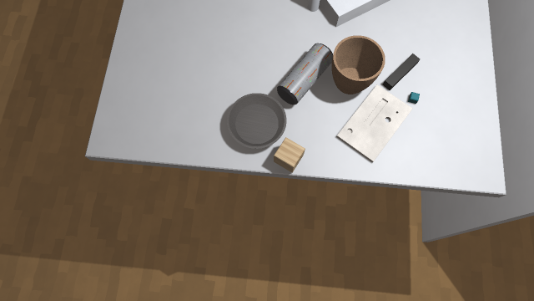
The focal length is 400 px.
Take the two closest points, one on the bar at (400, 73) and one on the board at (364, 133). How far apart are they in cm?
0.9 centimeters
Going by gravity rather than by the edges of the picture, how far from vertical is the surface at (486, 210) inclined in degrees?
0 degrees
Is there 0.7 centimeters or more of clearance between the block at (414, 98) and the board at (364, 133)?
Yep
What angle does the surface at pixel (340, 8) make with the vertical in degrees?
89 degrees
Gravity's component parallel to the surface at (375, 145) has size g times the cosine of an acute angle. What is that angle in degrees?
90 degrees
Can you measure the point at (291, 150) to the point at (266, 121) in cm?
9.7 centimeters
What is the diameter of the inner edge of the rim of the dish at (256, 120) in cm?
11.1 centimeters
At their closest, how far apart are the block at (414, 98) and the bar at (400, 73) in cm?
3.5 centimeters
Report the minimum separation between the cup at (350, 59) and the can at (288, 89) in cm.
0.9 centimeters
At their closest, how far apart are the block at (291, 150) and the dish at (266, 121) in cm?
1.1 centimeters
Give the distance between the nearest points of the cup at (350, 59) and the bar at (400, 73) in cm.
3.0 centimeters
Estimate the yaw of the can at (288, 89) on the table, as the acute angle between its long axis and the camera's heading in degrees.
39 degrees
